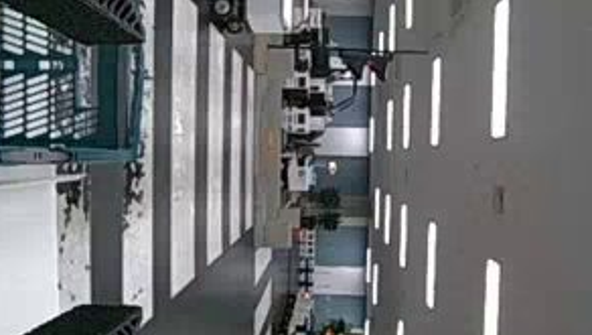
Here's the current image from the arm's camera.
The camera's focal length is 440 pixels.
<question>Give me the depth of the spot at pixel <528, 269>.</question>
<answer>3.35m.</answer>
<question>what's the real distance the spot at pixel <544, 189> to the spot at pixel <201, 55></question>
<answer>2.92m.</answer>
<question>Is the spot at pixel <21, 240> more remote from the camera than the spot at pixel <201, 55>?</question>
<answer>Nope.</answer>
